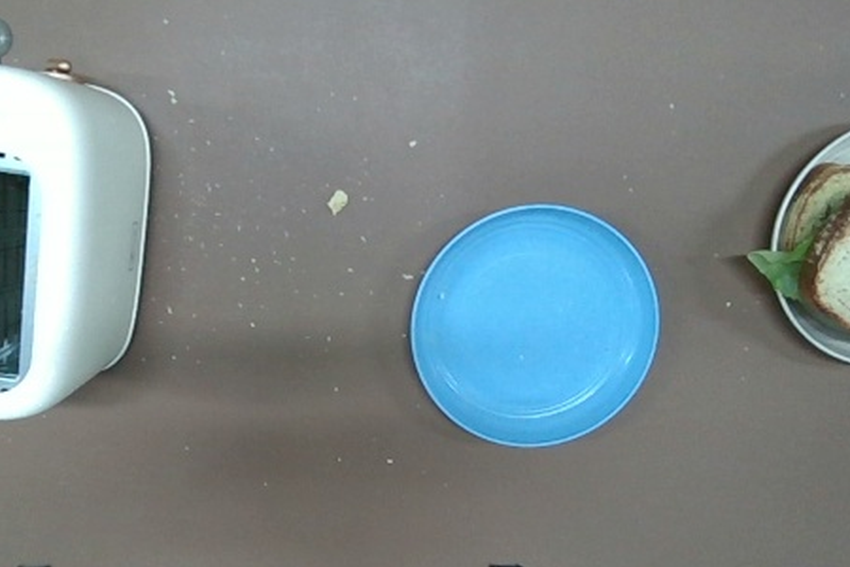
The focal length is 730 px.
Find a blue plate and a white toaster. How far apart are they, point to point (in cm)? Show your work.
Blue plate: at (533, 326), depth ≈ 60.5 cm
White toaster: at (0, 248), depth ≈ 47.7 cm
Gap in the image plane ≈ 38.9 cm
Depth gap = 60.5 - 47.7 = 12.8 cm
Total distance = sqrt(gap in the image plane^2 + depth gap^2) = sqrt(38.9^2 + 12.8^2) = 41.0 cm
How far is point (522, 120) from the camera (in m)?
0.581
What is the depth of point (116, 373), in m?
0.628
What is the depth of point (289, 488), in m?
0.642
